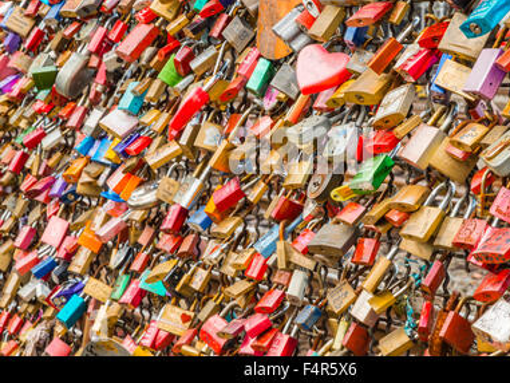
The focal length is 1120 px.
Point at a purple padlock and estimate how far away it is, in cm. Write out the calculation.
Location: (485, 75)
Endpoints: (477, 97), (495, 48)
Size in pixels = sqrt((495 - 477)^2 + (97 - 48)^2) = 52 px
Actual size ≈ 4.5 cm
Distance from the camera = focal length * actual size / size in pixels = 1120 * 4.5 / 52 = 96.9 cm
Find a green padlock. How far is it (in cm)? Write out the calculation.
Location: (371, 174)
Endpoints: (354, 192), (390, 157)
Size in pixels = sqrt((390 - 354)^2 + (192 - 157)^2) = 50 px
Actual size ≈ 4.7 cm
Distance from the camera = focal length * actual size / size in pixels = 1120 * 4.7 / 50 = 105.3 cm
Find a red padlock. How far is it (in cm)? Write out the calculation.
Location: (458, 330)
Endpoints: (458, 303), (462, 352)
Size in pixels = sqrt((462 - 458)^2 + (352 - 303)^2) = 49 px
Actual size ≈ 4.5 cm
Distance from the camera = focal length * actual size / size in pixels = 1120 * 4.5 / 49 = 102.9 cm
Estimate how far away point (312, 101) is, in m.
1.184
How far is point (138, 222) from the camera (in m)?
1.439
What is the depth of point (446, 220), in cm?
101.2
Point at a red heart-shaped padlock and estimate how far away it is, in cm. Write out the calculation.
Location: (320, 68)
Endpoints: (297, 74), (348, 60)
Size in pixels = sqrt((348 - 297)^2 + (74 - 60)^2) = 53 px
Actual size ≈ 5.3 cm
Distance from the camera = focal length * actual size / size in pixels = 1120 * 5.3 / 53 = 112.0 cm
